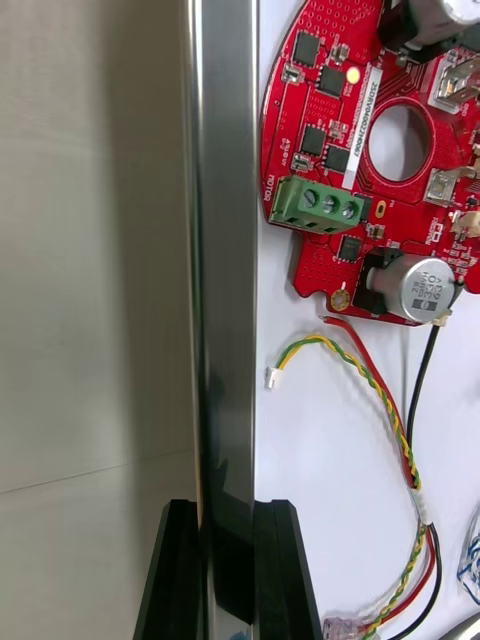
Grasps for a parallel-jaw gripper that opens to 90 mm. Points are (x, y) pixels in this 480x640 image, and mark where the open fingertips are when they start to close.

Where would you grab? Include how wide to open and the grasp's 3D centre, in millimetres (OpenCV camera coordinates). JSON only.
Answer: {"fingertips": [[388, 346], [428, 220]], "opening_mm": 44, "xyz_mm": [60, -12, 134]}

